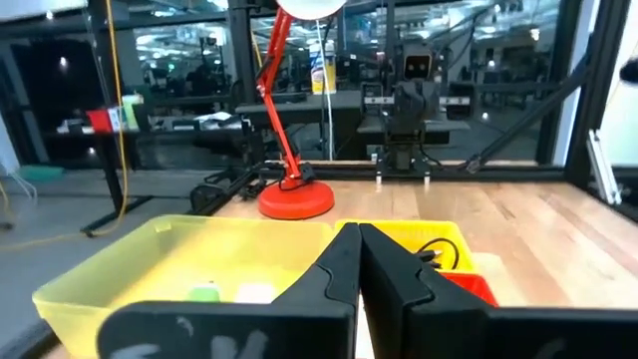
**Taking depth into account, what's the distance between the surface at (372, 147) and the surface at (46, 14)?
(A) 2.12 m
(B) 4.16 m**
B

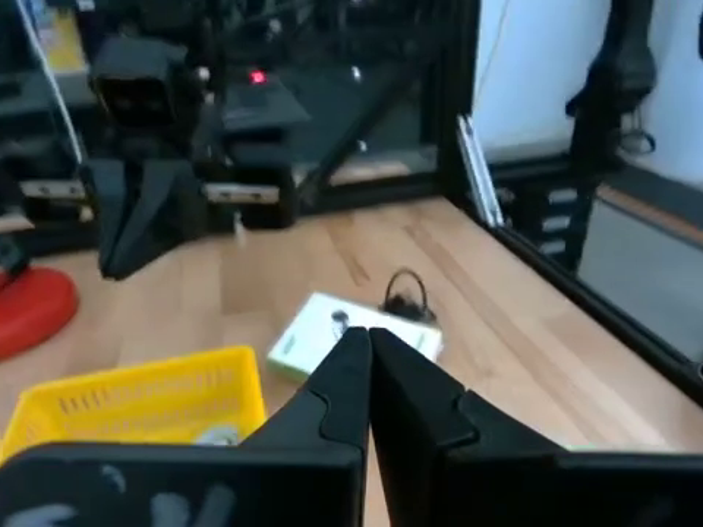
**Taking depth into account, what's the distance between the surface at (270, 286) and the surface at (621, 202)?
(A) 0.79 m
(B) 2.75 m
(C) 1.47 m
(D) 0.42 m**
B

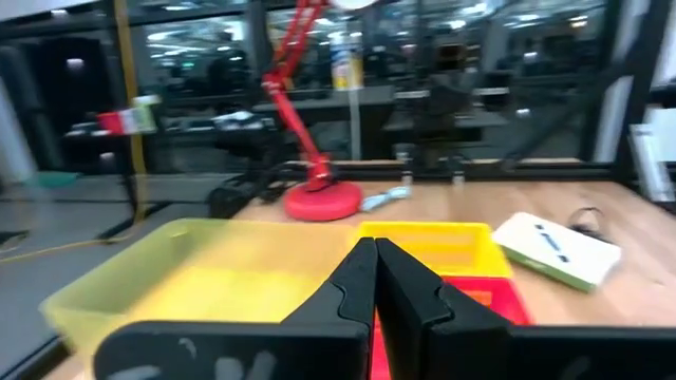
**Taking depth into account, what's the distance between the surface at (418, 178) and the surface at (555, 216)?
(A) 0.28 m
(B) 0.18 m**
A

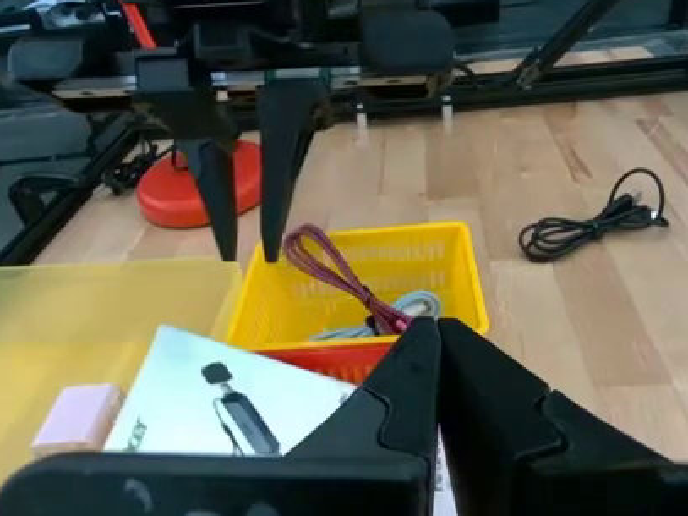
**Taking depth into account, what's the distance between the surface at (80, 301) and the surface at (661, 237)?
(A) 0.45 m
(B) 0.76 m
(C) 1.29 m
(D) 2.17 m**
A

